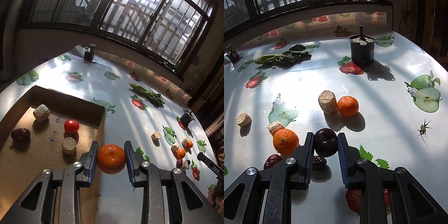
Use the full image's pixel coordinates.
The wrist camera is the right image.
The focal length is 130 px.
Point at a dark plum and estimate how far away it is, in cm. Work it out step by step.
Location: (325, 142)
Edge pixels: (324, 127), (326, 157)
Apparent size = sqrt((326 - 324)**2 + (157 - 127)**2) = 30 px
Actual size ~ 2.8 cm
Distance = focal length * actual size / apparent size = 130 * 2.8 / 30 = 12.1 cm
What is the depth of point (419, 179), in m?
0.107
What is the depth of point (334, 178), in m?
0.137
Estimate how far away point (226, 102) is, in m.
0.287
